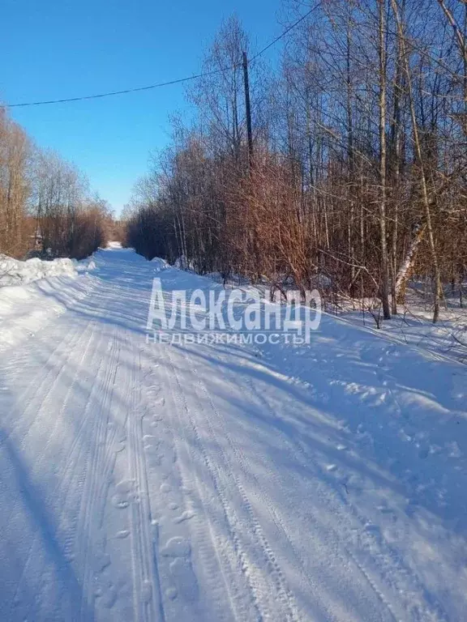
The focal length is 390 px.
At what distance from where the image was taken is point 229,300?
1213 cm

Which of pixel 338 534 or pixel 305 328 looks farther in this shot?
pixel 305 328

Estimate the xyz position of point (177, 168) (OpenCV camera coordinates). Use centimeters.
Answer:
(-375, -961, 2602)

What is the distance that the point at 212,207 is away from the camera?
68.9ft

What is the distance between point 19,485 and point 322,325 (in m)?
5.97

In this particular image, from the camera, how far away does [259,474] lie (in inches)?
136

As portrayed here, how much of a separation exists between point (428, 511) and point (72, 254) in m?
44.2

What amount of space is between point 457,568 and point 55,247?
4373 cm

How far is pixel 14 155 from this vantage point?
30.8 metres

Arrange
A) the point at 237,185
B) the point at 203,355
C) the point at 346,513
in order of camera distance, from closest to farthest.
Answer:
the point at 346,513 → the point at 203,355 → the point at 237,185

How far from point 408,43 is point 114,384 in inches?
284

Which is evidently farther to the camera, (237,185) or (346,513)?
(237,185)

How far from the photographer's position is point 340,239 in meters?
12.3

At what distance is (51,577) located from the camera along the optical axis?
2.34m

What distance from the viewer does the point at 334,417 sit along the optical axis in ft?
14.9

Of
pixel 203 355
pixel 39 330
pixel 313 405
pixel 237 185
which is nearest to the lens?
pixel 313 405

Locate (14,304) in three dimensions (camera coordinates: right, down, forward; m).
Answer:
(-6.17, -0.19, 10.84)

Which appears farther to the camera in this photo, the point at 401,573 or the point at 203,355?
the point at 203,355

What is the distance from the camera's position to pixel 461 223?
21.5ft

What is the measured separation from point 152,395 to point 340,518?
2958 millimetres

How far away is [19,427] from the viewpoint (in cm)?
424

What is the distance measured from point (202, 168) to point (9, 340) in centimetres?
1730

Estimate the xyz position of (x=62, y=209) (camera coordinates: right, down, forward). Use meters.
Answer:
(-19.23, -11.46, 43.41)
